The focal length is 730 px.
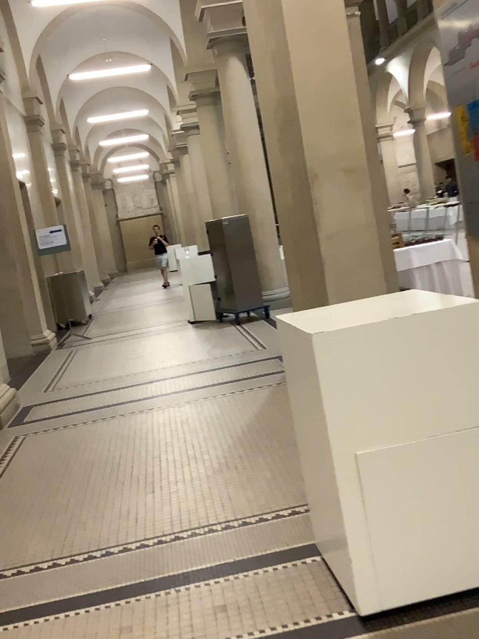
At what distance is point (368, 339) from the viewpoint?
2.42 m

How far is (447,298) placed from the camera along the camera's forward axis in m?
2.52

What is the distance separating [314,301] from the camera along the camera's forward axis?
3.19 m

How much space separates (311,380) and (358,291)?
775mm

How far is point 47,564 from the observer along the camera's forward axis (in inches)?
132

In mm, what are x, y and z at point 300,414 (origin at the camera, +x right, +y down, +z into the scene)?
(228, 353, 2743)

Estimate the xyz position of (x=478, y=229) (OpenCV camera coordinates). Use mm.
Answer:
(901, -339, 2748)

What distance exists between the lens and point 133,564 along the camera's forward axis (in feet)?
10.5

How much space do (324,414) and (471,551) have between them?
0.70 metres

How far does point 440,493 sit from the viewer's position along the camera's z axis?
251 centimetres

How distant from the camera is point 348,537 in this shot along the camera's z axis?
2489mm

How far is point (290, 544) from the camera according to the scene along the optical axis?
3150 millimetres

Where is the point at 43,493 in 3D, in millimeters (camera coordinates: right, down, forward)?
(-1153, 1022, 4336)

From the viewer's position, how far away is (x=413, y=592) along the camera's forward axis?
2533 millimetres
